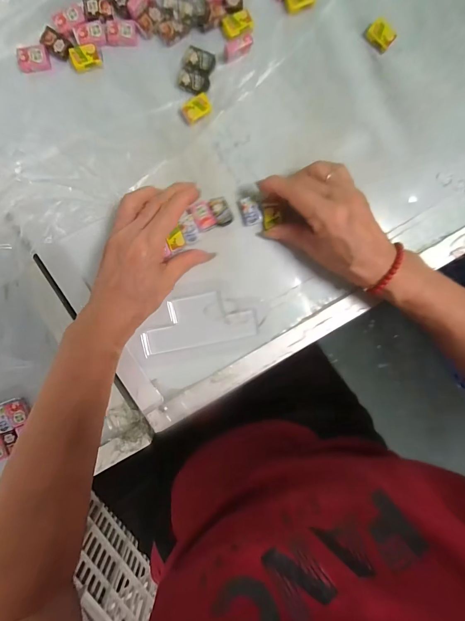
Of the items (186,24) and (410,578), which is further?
(186,24)

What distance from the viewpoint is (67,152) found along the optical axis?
0.302m

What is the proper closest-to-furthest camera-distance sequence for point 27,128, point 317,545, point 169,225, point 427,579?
point 427,579, point 317,545, point 169,225, point 27,128

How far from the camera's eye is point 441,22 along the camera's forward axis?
0.309 m

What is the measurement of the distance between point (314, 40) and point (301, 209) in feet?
0.592

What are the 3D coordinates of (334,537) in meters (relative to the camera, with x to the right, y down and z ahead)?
(0.064, 0.143, 0.201)

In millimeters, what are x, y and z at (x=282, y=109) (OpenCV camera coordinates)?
(49, -196, 311)

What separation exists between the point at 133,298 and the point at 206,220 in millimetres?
113

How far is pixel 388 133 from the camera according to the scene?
0.315 metres

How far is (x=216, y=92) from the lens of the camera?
0.305 m

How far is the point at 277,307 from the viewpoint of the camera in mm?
329

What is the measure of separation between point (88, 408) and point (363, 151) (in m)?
0.341

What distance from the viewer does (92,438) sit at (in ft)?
0.842

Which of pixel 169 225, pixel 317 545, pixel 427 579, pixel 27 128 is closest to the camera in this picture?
pixel 427 579

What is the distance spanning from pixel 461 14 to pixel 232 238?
30.9 cm

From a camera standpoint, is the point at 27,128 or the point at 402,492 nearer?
the point at 402,492

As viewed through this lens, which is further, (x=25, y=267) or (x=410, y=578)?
(x=25, y=267)

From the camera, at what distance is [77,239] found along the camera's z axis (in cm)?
31.2

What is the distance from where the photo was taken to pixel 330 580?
179 mm

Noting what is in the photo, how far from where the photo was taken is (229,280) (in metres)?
0.325

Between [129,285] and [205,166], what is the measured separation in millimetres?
146

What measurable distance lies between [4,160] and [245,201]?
228 mm

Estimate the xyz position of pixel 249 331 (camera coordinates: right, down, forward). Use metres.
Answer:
(0.018, 0.022, 0.332)
